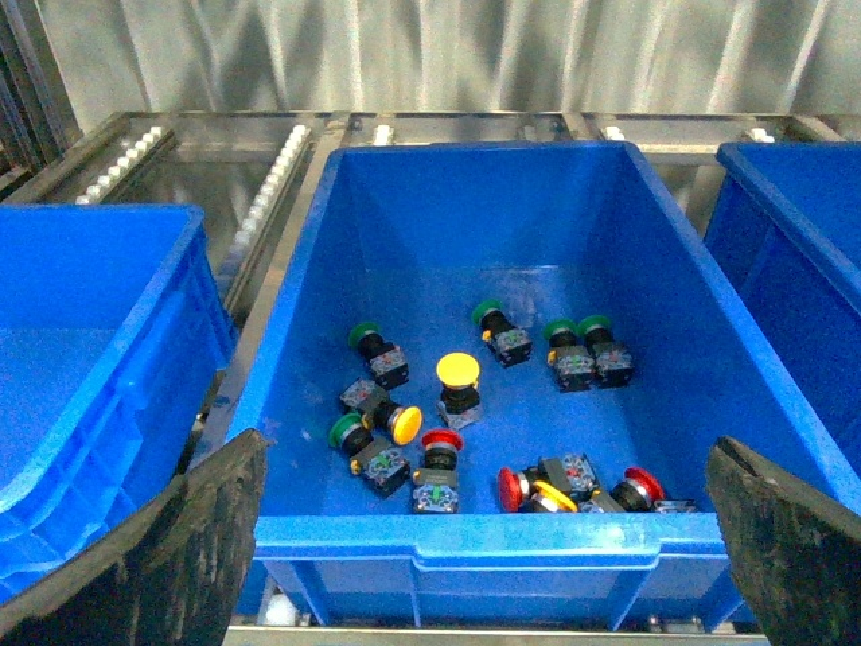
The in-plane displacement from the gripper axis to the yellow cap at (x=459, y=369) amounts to 0.8 inches to the right and 8.9 inches down.
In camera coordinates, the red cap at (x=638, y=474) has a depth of 17.9 inches.
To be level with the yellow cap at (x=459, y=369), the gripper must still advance 14.2 inches.
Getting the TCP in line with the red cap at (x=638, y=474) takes 6.7 inches to the right and 10.4 inches down.
